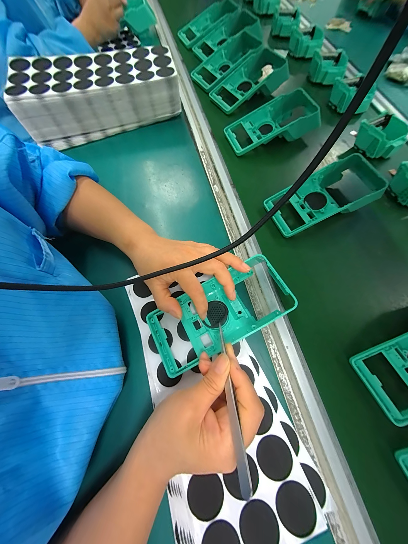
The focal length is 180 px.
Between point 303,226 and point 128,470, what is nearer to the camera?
point 128,470

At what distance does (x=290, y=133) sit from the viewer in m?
0.366

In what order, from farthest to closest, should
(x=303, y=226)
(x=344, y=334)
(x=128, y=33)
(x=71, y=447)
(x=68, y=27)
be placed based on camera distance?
(x=128, y=33) → (x=68, y=27) → (x=303, y=226) → (x=344, y=334) → (x=71, y=447)

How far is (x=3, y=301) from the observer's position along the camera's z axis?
0.155 metres

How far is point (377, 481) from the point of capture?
0.202 metres

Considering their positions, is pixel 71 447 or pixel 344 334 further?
pixel 344 334

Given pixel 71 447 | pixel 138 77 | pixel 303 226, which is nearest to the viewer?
pixel 71 447

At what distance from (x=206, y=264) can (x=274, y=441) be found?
7.88 inches

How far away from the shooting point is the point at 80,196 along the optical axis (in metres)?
0.250

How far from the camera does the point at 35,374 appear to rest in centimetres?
17.0

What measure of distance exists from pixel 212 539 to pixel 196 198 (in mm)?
416

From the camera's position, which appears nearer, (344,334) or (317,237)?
(344,334)

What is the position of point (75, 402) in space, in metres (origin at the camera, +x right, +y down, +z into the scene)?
(-0.129, 0.131, 0.181)

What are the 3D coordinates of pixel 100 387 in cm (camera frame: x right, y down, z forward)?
(-11.1, 12.3, 19.3)

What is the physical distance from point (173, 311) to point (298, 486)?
208mm

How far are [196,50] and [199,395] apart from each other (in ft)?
2.671

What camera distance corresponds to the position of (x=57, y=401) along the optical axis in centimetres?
17.6

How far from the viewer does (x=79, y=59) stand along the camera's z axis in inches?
13.74

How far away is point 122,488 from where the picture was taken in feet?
0.487

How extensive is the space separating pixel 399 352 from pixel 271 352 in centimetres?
15.6

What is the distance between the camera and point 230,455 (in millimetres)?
129

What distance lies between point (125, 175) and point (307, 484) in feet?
1.666

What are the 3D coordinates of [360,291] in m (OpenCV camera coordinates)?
(0.241, 0.030, 0.278)
